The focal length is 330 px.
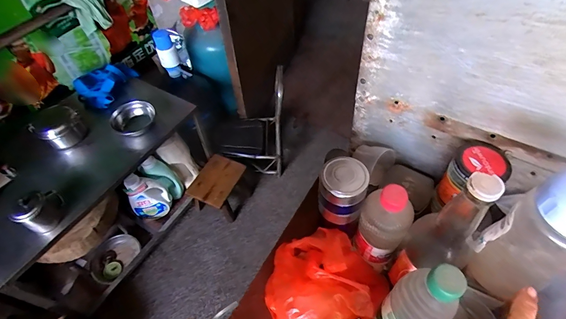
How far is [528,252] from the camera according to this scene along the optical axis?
299mm

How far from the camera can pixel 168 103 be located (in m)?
1.252

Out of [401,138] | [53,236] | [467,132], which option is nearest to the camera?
[467,132]

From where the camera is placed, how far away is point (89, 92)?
1.232m

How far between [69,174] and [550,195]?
1.234 metres

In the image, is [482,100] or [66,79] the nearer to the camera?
[482,100]

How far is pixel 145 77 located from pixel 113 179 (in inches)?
22.61

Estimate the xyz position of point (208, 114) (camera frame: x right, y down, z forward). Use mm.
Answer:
(-351, -213, 1534)

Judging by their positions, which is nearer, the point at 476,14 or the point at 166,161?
the point at 476,14

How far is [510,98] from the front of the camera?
370 mm

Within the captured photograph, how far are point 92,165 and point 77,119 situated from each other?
0.523ft

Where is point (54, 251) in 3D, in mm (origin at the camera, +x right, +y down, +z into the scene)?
(-771, 311, 1103)

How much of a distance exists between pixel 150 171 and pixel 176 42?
68.5 centimetres

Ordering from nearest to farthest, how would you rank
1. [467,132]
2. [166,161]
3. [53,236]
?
1. [467,132]
2. [53,236]
3. [166,161]

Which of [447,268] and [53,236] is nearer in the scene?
[447,268]

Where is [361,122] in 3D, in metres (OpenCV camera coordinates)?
(0.128, -0.060, 0.530)

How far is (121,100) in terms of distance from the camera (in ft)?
3.967

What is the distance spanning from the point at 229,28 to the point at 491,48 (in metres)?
1.213

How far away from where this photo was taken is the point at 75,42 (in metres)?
1.236

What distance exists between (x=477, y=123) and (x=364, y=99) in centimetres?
15.3

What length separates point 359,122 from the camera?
0.532m

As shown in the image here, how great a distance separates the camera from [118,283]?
49.53 inches

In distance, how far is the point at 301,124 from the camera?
185.4 centimetres
